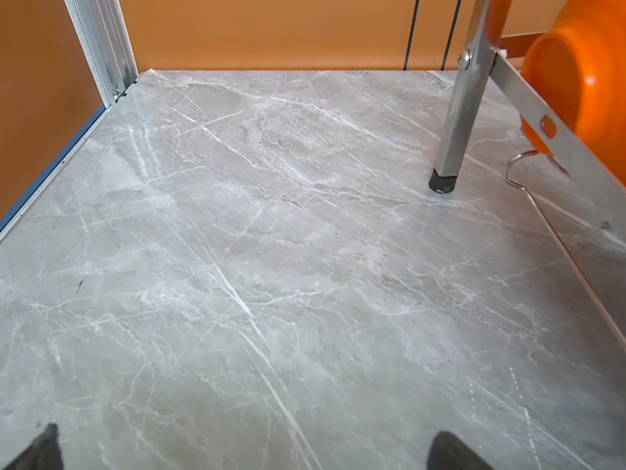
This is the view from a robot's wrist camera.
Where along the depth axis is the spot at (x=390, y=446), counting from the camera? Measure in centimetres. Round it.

about 17cm

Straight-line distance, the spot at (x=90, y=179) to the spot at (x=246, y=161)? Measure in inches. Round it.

about 5in

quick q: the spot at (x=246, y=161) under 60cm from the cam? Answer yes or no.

yes

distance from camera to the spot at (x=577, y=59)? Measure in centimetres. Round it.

about 16cm

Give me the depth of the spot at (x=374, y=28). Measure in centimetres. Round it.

about 41cm

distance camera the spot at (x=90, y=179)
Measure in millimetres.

about 280mm

